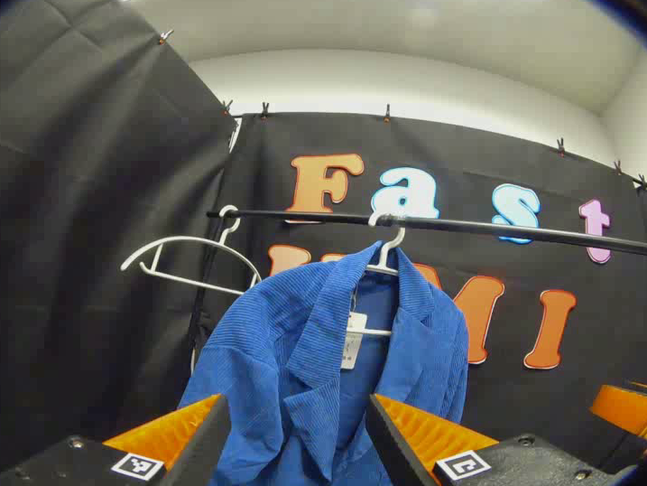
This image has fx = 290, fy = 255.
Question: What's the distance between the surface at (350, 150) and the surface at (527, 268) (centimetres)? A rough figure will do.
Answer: 77 cm

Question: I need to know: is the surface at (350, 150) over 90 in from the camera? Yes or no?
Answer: no

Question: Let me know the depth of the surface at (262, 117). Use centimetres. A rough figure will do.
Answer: 116 cm

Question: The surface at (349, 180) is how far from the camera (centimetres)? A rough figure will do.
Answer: 98 cm

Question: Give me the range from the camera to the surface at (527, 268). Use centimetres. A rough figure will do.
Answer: 75 cm

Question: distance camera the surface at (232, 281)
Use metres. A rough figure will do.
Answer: 1.02 m

